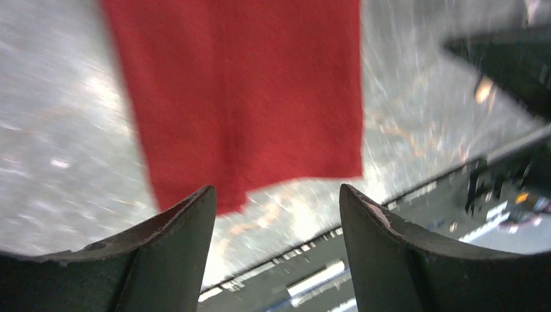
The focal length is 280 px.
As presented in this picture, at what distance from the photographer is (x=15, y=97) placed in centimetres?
16.7

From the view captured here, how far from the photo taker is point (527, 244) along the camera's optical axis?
456mm

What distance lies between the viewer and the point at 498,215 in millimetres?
391

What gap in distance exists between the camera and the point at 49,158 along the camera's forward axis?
0.18 m

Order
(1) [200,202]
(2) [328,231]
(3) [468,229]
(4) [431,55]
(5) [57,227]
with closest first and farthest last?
1. (1) [200,202]
2. (5) [57,227]
3. (4) [431,55]
4. (2) [328,231]
5. (3) [468,229]

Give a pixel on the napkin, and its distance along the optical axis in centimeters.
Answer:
[240, 97], 20.5 centimeters

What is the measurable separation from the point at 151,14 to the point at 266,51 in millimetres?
76

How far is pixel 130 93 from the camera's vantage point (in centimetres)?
18.6

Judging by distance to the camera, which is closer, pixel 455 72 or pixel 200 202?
pixel 200 202

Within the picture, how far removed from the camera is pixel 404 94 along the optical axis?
26.4 cm

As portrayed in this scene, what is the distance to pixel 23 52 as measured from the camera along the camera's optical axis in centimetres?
16.1

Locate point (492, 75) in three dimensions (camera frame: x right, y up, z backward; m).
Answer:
(0.135, 0.052, -0.176)

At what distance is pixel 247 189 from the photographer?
0.789ft

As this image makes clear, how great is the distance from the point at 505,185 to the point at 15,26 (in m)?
0.51

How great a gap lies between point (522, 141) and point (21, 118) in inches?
19.66

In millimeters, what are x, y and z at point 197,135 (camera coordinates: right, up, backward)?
(-61, 16, -208)

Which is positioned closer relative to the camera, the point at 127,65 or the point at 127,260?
the point at 127,260

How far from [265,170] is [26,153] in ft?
0.53
